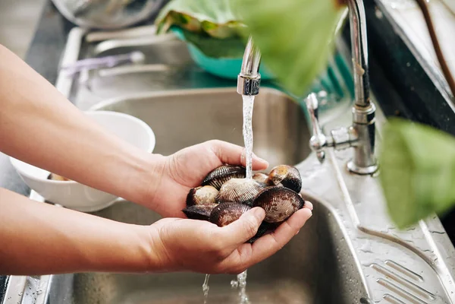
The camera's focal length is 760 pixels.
### I'm about to grab the white ceramic bowl. How wide is it? Report lengths in cm. A rough figure will do. Answer in JSON.
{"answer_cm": 15}

### Which has the larger depth value, the dark brown shell seen at <278, 203> or the sink basin seen at <220, 121>? Answer in JSON.
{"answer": "sink basin"}

### How long do you think the dark brown shell seen at <278, 203> is? Report lengths in cm. A rough figure will do. Answer in JSON.
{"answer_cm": 6}

